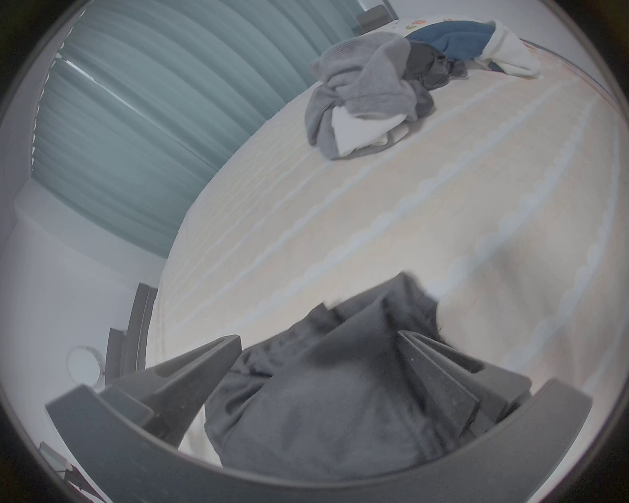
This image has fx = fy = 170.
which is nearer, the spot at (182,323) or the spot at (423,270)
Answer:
spot at (423,270)
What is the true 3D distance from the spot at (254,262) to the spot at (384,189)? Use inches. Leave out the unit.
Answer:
8.0
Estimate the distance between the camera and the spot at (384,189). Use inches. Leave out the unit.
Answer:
6.6
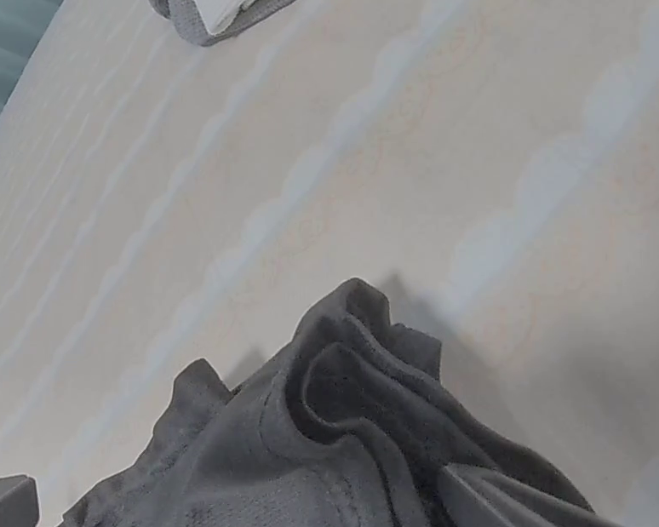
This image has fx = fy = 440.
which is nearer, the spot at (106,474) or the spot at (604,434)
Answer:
spot at (604,434)
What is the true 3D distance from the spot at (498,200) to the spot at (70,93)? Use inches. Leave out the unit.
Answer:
21.1
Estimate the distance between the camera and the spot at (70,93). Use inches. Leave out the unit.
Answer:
18.4
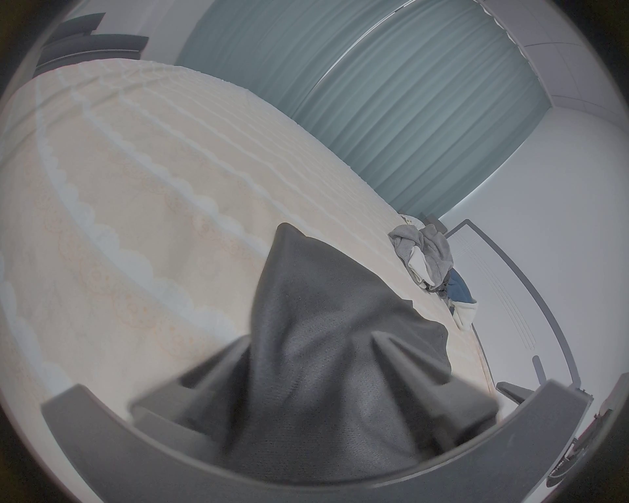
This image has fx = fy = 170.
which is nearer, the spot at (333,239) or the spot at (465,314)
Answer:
spot at (333,239)
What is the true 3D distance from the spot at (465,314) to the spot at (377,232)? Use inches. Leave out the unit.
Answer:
19.6
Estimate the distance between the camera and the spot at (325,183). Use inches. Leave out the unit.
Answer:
15.5
